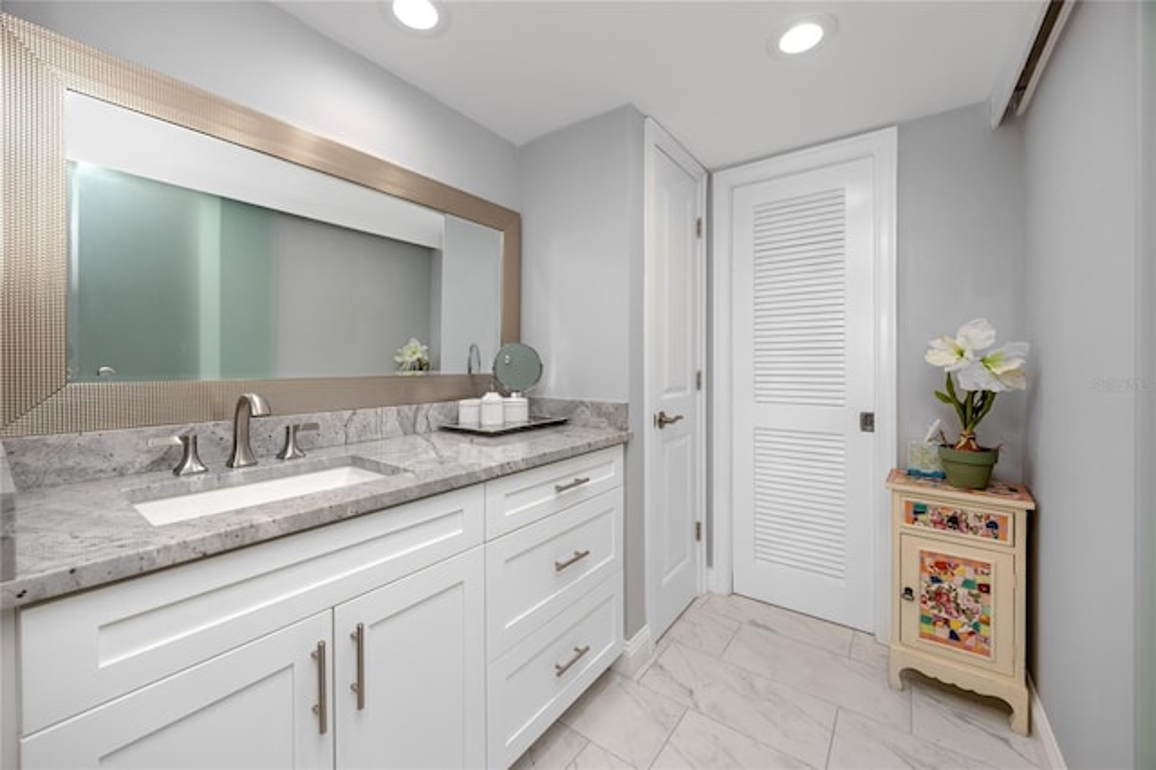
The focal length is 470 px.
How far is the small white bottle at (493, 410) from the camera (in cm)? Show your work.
Edge pixels: (492, 391), (492, 428)
Real size ≈ 13.7 cm
Apparent size = 428 − 391 = 37 px
Distance from the camera = focal length × real size ÷ apparent size = 470 × 13.7 ÷ 37 = 174.0 cm
